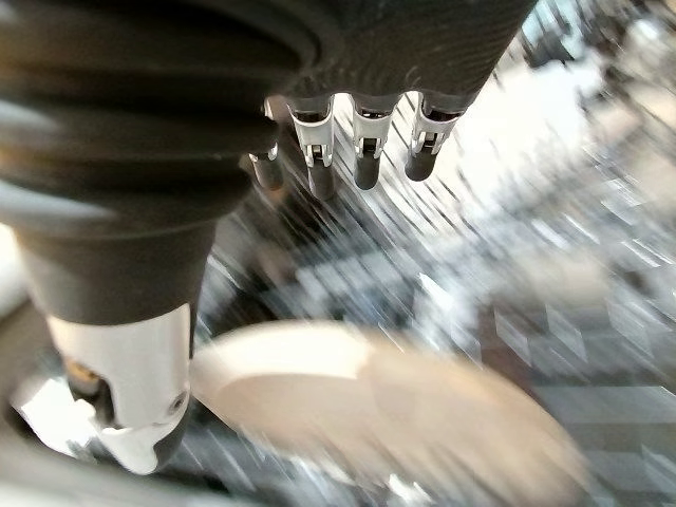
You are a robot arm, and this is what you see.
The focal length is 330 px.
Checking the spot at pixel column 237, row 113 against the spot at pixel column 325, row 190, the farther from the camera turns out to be the spot at pixel column 325, row 190.
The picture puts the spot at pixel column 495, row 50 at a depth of 7 cm.
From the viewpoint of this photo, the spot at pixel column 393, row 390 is 17 cm away.
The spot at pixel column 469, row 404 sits 17 cm from the camera.
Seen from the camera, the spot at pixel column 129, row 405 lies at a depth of 8 cm.
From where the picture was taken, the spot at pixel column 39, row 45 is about 4 cm away.
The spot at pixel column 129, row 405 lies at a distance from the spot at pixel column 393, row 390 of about 12 cm.
